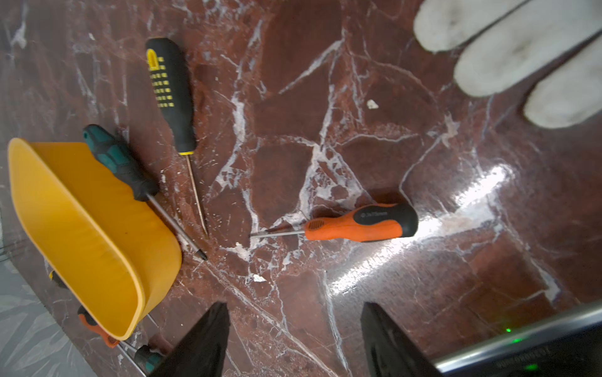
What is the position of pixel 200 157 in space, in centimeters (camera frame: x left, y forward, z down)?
(9.9, 22.7, -3.1)

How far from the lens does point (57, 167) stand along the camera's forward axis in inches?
9.13

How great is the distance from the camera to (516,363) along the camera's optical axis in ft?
0.498

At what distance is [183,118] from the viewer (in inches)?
7.98

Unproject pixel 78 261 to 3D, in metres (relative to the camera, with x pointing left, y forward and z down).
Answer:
(0.328, 0.321, 0.103)

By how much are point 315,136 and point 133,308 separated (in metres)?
0.367

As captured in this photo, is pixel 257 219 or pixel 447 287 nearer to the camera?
pixel 447 287

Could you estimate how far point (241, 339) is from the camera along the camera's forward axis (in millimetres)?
283

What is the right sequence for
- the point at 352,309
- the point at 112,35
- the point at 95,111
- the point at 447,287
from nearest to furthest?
the point at 447,287 < the point at 352,309 < the point at 112,35 < the point at 95,111

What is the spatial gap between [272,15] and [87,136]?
253 mm

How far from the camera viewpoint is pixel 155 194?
0.865 feet

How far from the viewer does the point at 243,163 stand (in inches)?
8.15

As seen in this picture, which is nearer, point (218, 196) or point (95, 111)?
point (218, 196)

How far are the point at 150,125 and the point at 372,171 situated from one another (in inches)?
9.61

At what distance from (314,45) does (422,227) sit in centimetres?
14.9

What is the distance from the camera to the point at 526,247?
5.39 inches

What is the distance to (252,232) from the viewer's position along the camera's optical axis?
22.5 centimetres

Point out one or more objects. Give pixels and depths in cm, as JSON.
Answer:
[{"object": "teal-handled screwdriver", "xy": [120, 163], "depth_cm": 24.4}, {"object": "orange-and-black screwdriver", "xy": [358, 223], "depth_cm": 15.4}, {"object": "white glove", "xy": [504, 59], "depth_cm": 11.5}]
